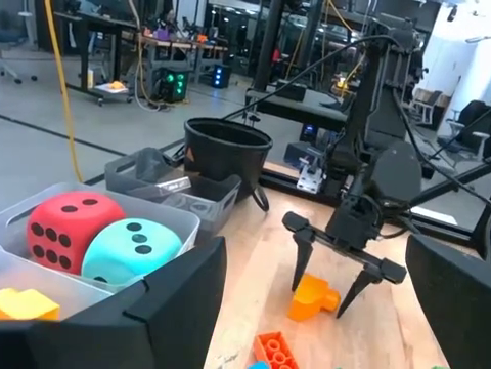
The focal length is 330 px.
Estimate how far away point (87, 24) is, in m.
3.66
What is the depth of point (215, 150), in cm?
59.2
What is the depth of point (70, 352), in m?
0.04
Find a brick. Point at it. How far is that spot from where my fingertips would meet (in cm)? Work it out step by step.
Where the fingertips would meet: pixel (314, 246), depth ≈ 11.0 cm
Brick: pixel (314, 295), depth ≈ 43.5 cm
Forward = object depth − fingertip depth = 43.5 − 11.0 = 32.5 cm
Right of the fingertips ≈ 3.0 cm
Down from the fingertips ≈ 12.2 cm
Total distance = √(forward² + right² + down²) = √(32.5² + 3.0² + 12.2²) = 34.8 cm
